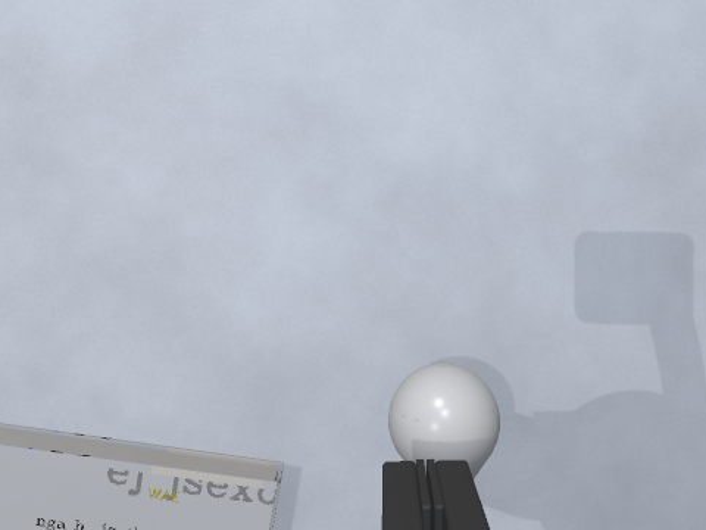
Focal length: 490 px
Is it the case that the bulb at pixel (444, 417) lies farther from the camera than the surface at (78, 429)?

No.

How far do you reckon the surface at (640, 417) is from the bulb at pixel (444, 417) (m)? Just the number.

0.092

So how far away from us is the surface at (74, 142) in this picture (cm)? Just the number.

17.8

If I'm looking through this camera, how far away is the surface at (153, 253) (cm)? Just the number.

18.0

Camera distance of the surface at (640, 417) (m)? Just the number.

0.180

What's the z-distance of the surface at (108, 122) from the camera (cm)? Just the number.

17.7

